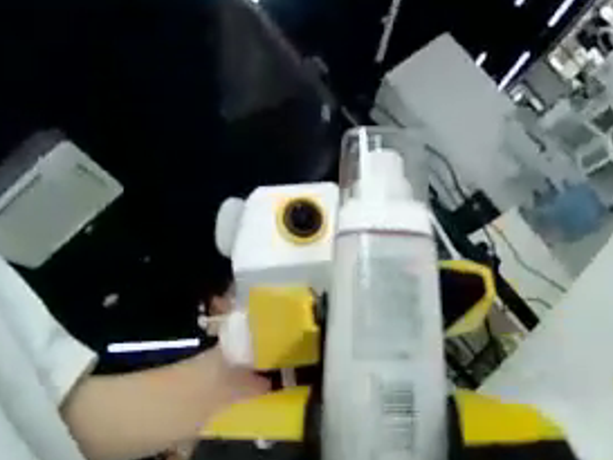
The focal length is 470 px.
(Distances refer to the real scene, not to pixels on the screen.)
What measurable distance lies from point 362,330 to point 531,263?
87.50 inches

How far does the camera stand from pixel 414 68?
4790 millimetres

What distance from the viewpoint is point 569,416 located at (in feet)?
1.225

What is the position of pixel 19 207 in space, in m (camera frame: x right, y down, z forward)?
(-1.810, -0.092, 2.546)

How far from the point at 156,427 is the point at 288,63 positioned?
0.492 m

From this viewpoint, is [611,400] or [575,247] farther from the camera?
[575,247]

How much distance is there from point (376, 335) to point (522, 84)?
20.424 feet

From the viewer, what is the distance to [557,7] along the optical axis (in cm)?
475.6

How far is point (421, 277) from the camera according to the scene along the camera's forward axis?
109 mm

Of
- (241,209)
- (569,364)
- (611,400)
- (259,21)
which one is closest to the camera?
(241,209)

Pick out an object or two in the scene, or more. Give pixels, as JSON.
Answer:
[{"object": "clear pump bottle", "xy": [385, 348]}]

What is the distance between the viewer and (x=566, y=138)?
3271 millimetres

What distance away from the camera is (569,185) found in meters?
3.453

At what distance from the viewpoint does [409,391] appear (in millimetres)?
96

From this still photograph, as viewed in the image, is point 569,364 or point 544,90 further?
point 544,90

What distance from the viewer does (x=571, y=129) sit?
317.5 cm

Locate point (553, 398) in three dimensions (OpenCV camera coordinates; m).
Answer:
(0.253, 0.187, 0.428)
